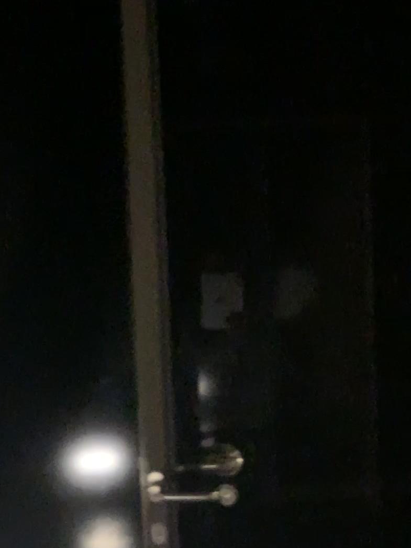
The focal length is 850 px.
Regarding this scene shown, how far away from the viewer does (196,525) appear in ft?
6.56

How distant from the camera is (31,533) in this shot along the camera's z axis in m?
2.07

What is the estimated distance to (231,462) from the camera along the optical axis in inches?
75.9

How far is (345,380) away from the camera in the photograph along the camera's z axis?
196cm

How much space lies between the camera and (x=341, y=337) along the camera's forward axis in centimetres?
197

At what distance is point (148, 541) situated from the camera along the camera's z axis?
5.96 ft

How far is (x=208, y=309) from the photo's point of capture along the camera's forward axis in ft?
6.26

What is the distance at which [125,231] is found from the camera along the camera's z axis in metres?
1.96

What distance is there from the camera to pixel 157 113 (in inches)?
70.7

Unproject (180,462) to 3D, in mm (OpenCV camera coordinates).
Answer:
(-57, 432, 1915)
